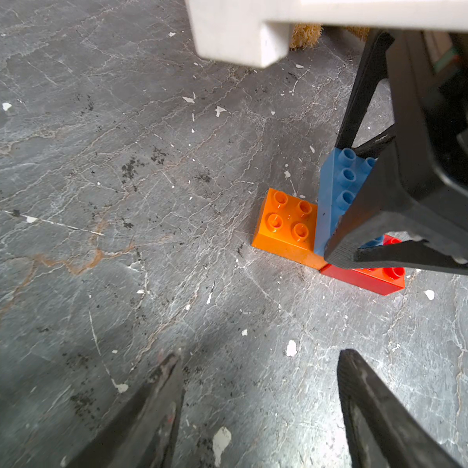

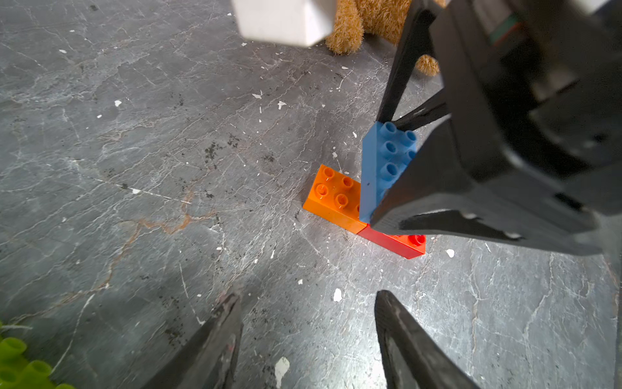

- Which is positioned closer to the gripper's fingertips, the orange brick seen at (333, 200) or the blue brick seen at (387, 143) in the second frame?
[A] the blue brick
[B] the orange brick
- B
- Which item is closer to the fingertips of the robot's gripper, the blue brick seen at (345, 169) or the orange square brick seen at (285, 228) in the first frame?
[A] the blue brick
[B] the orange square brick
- B
